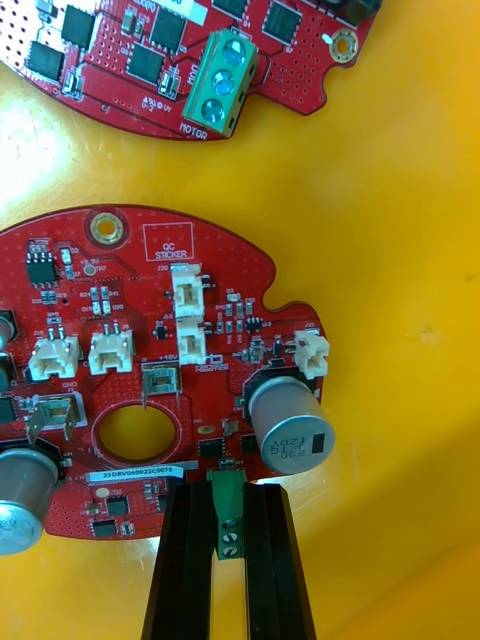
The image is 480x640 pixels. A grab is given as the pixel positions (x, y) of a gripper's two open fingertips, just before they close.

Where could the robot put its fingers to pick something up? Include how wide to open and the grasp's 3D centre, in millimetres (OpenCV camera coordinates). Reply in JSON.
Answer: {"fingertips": [[137, 59], [294, 121]], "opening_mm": 33, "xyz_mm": [-2, -43, 77]}

